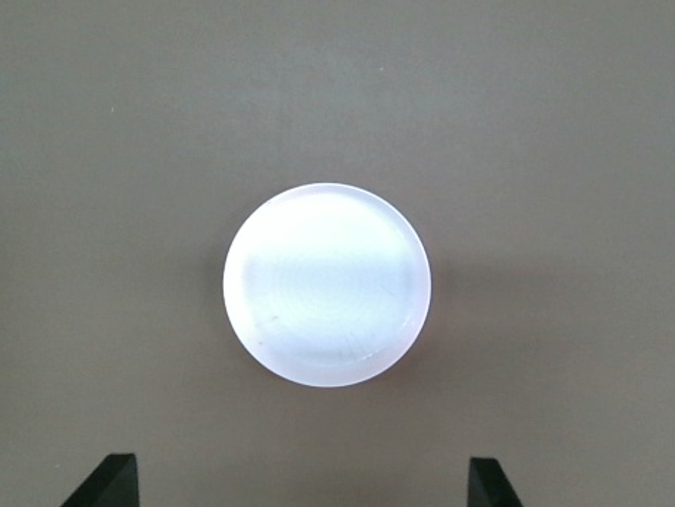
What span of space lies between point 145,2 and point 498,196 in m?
0.355

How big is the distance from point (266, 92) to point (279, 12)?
68 millimetres

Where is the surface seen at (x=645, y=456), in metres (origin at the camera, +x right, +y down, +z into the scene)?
(0.300, 0.199, 0.535)

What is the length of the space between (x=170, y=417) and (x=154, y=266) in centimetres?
14.9

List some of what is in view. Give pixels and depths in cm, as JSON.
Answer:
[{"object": "pale pink plate", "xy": [327, 284], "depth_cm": 51.9}]

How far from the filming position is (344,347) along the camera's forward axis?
525 millimetres

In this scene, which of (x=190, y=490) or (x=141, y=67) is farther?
(x=190, y=490)

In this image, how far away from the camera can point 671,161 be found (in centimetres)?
49.9

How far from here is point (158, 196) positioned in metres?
0.516

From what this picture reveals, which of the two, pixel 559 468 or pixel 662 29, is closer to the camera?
pixel 662 29

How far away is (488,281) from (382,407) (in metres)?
0.157

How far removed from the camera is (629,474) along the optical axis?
1.766 feet

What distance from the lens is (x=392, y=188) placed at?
0.509 metres

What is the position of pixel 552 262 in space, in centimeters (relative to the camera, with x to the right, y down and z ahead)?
(19.8, 0.8, 51.3)

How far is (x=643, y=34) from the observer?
0.485 metres

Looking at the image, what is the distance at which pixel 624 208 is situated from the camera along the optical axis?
0.505 meters

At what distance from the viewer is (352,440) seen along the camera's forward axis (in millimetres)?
541
